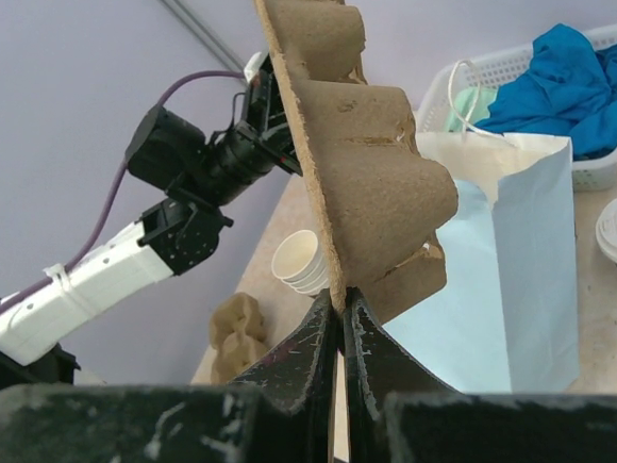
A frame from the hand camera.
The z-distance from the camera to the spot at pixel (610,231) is 18 in.
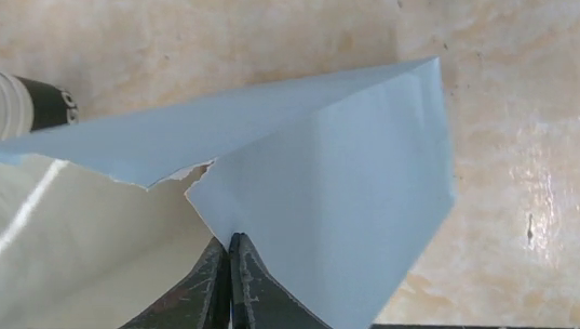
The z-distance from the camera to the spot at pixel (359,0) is 18 in.
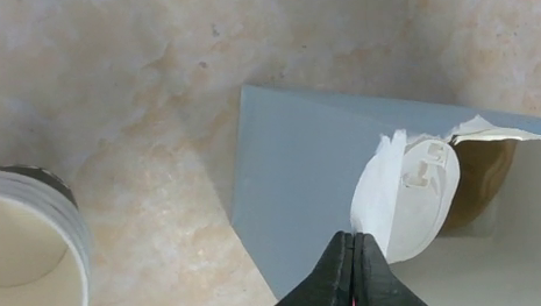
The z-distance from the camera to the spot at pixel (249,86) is 15 in.
